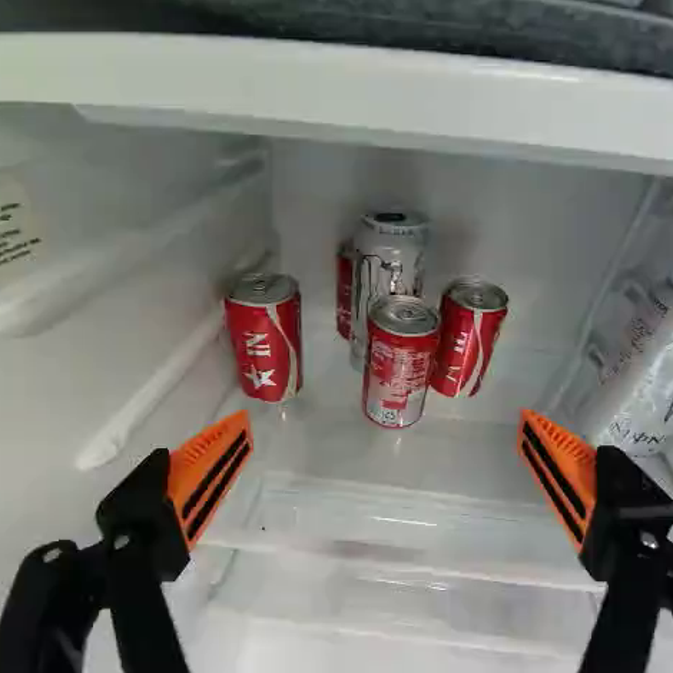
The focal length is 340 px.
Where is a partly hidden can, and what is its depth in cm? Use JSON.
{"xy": [404, 322], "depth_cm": 25.4}
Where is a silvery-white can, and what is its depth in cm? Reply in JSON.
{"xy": [391, 239], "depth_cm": 26.6}
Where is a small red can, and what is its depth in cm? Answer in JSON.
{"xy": [264, 301], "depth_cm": 25.5}
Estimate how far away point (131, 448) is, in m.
0.20
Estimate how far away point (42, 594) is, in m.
0.09
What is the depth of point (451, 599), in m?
0.35
